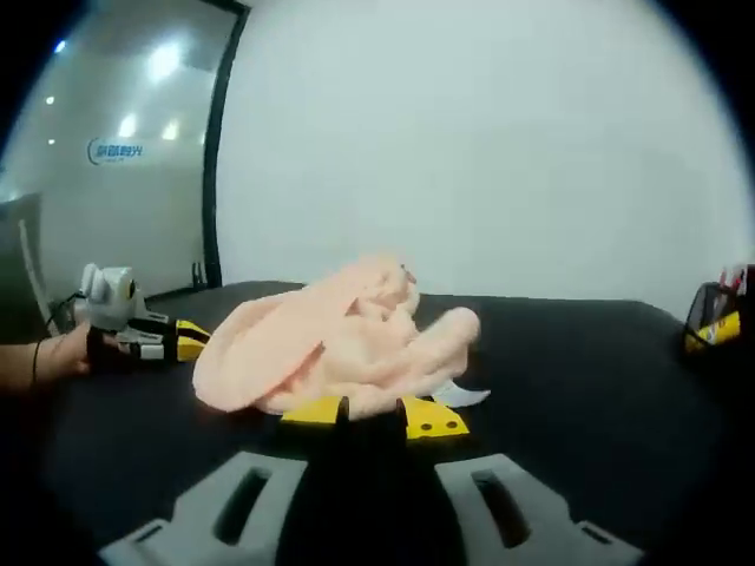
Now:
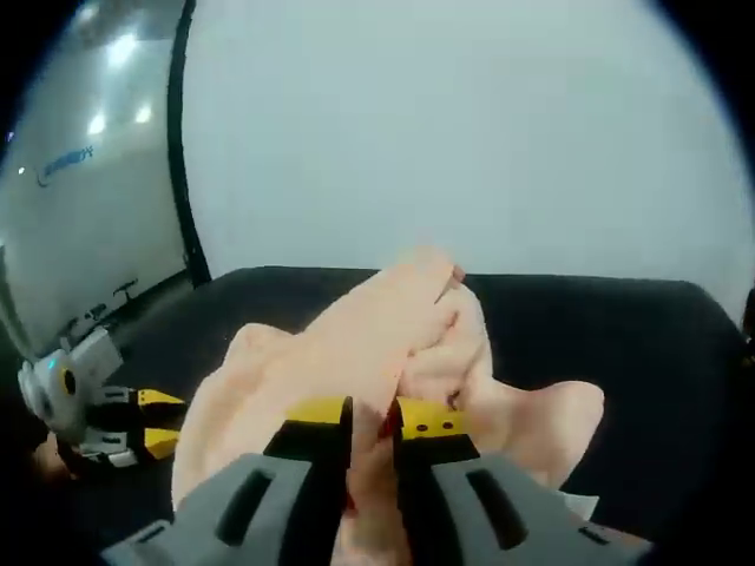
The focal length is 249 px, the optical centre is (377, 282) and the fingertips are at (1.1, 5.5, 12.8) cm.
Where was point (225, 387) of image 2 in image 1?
[251, 309]
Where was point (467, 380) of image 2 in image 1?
[394, 311]
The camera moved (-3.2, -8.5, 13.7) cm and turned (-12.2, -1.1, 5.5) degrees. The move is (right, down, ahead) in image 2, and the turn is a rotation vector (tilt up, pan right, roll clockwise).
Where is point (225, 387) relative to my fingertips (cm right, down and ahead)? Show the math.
In image 1: (251, 309)
Lens distortion: too large to triangulate
Depth by eye ≈ 13.5 cm
Right of the camera ≈ -10.3 cm
Down from the camera ≈ 7.1 cm
Offset = (right, down, depth) - fingertips = (-10.3, 7.1, 13.5) - (1.1, 5.5, 12.8) = (-11.4, 1.6, 0.7) cm
Between the fingers? no
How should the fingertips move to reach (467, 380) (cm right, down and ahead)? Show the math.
In image 1: (394, 311)
Lens distortion: too large to triangulate
Depth by eye ≈ 13.5 cm
Right of the camera ≈ 5.4 cm
Down from the camera ≈ 5.9 cm
Offset = (right, down, depth) - fingertips = (5.4, 5.9, 13.5) - (1.1, 5.5, 12.8) = (4.3, 0.4, 0.7) cm
Between the fingers? maybe
